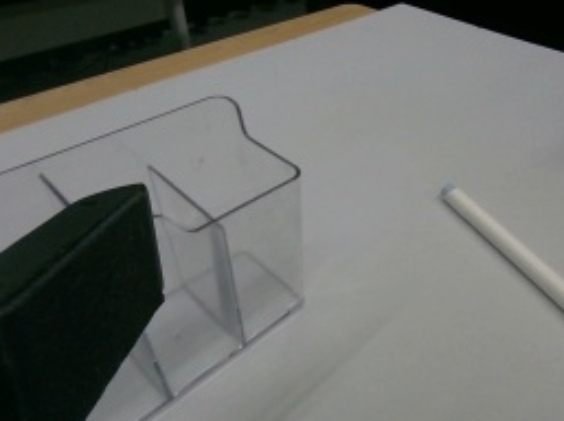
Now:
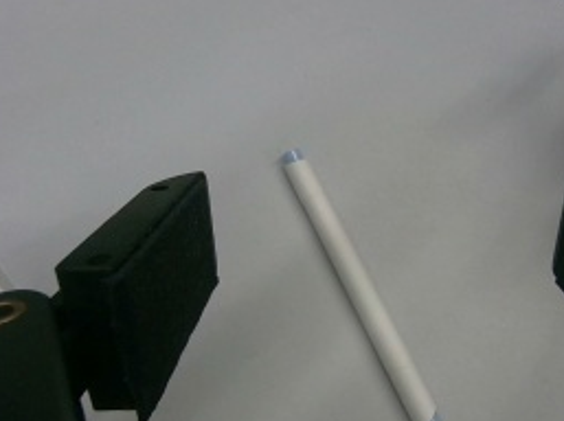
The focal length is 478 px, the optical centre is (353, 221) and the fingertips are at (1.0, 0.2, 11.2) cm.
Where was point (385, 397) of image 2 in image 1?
out of view
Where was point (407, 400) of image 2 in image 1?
out of view
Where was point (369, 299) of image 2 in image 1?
[540, 267]
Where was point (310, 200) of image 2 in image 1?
[470, 212]
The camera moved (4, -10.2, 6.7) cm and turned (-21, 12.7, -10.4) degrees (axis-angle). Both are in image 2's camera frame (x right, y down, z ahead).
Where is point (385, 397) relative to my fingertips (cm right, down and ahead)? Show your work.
In image 1: out of view, so can't triangulate
Depth by eye ≈ 21.2 cm
Right of the camera = (x − centre x) × depth / focal length = (385 − 353) × 21.2 / 478 = 1.4 cm
Down from the camera = (y − centre y) × depth / focal length = (397 − 221) × 21.2 / 478 = 7.8 cm
From the fingertips = (right, down, depth) − fingertips = (1.4, 7.8, 21.2) − (1.0, 0.2, 11.2) = (0.4, 7.6, 10.0) cm
Would closing now pinch that exact spot? no
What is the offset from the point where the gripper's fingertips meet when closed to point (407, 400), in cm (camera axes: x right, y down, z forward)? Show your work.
In image 1: out of view, so can't triangulate
Depth by eye ≈ 21.0 cm
Right of the camera = (x − centre x) × depth / focal length = (407 − 353) × 21.0 / 478 = 2.4 cm
Down from the camera = (y − centre y) × depth / focal length = (400 − 221) × 21.0 / 478 = 7.9 cm
From the fingertips = (right, down, depth) − fingertips = (2.4, 7.9, 21.0) − (1.0, 0.2, 11.2) = (1.4, 7.7, 9.8) cm
Would closing now pinch that exact spot? no
